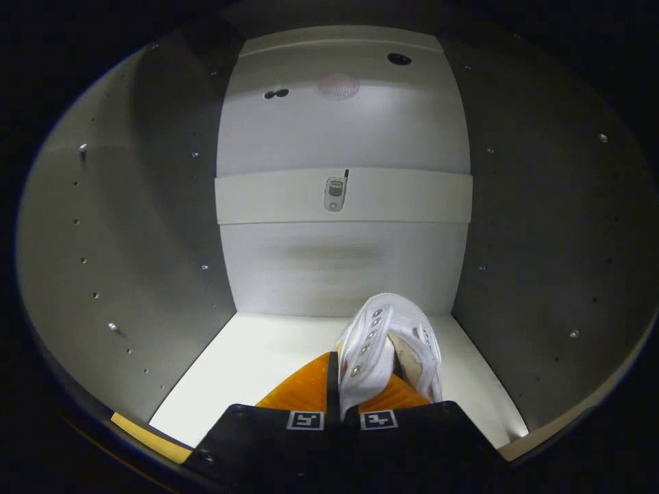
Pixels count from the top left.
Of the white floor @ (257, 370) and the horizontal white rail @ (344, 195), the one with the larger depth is the horizontal white rail.
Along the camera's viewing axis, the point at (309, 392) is 8.5cm out.
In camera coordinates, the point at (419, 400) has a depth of 6.9cm.
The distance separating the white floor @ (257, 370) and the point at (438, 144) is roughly 36.5cm.
